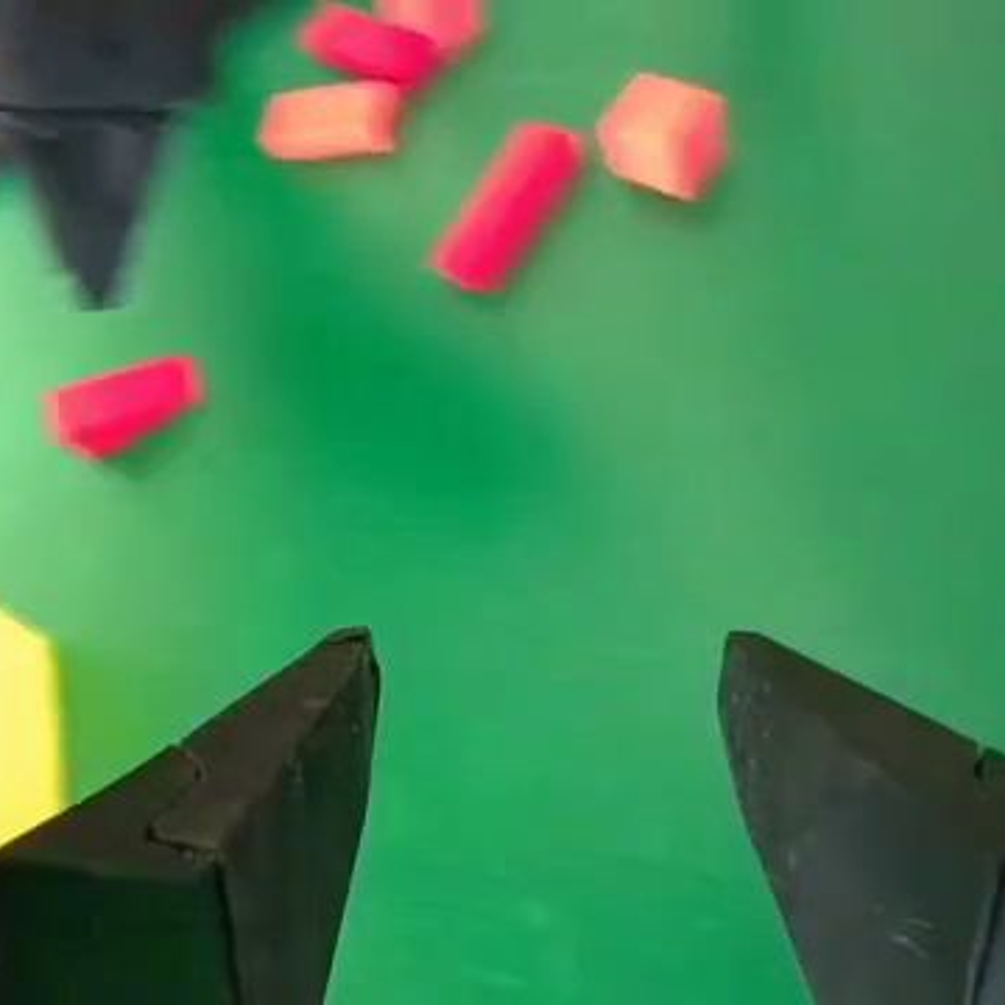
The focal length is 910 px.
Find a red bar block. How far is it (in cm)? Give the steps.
Pixel: (520, 194)
Edges: (478, 185), (542, 226)
Size in the image = √((542 - 478)² + (226 - 185)²) = 76 px
Actual size ≈ 3.2 cm
Depth = focal length · actual size / size in the image = 910 · 3.2 / 76 = 38.3 cm
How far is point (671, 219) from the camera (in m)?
0.365
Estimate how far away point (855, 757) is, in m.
0.075
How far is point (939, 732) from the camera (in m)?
0.077
